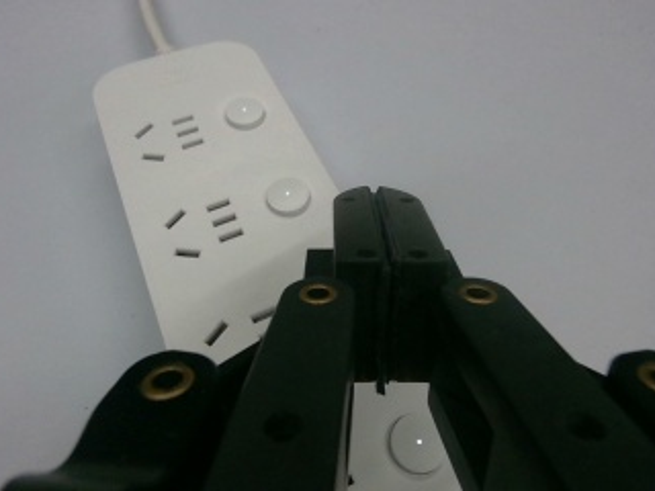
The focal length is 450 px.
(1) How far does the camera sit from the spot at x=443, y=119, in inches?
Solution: 8.4in
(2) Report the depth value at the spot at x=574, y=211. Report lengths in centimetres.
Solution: 18.7cm
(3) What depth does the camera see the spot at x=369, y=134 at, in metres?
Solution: 0.208m
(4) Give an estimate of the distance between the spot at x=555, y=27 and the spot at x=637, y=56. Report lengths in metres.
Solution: 0.047m
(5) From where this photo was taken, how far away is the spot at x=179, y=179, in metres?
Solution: 0.154m
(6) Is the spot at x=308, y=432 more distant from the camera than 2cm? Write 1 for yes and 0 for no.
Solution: 1
